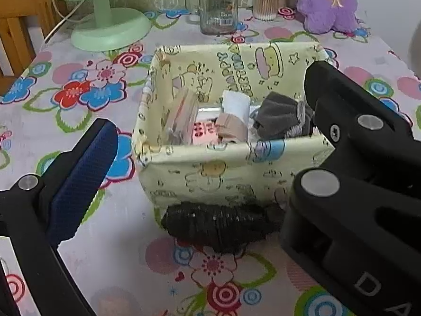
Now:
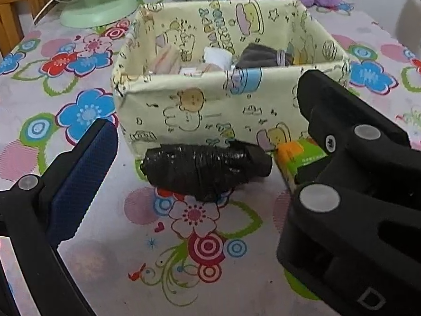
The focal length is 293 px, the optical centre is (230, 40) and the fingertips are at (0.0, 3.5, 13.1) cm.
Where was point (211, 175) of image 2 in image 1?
[230, 235]
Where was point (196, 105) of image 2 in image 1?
[218, 170]
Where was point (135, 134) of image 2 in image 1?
[155, 192]
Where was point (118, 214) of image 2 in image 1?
[140, 263]
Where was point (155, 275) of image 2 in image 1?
out of view
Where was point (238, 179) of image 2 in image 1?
[256, 237]
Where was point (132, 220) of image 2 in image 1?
[154, 269]
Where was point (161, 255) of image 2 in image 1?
[182, 302]
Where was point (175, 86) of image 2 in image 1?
[198, 158]
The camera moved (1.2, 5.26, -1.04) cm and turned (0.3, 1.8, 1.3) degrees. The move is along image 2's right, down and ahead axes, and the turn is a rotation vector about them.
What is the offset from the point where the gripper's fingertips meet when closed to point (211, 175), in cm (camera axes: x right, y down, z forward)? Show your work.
In image 1: (230, 235)
Lens distortion: too large to triangulate
Estimated depth ≈ 20.6 cm
Right of the camera ≈ -1.5 cm
Down from the camera ≈ 10.4 cm
From the fingertips = (right, down, depth) - fingertips = (-1.5, 10.4, 20.6) - (0.0, 3.5, 13.1) = (-1.5, 6.9, 7.5) cm
Would the fingertips close on that exact spot? no
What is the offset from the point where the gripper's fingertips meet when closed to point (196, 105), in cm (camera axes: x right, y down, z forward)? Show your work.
In image 1: (218, 170)
Lens distortion: too large to triangulate
Estimated depth ≈ 21.9 cm
Right of the camera ≈ -2.6 cm
Down from the camera ≈ 5.0 cm
From the fingertips = (right, down, depth) - fingertips = (-2.6, 5.0, 21.9) - (0.0, 3.5, 13.1) = (-2.6, 1.5, 8.8) cm
Would the fingertips close on that exact spot? no
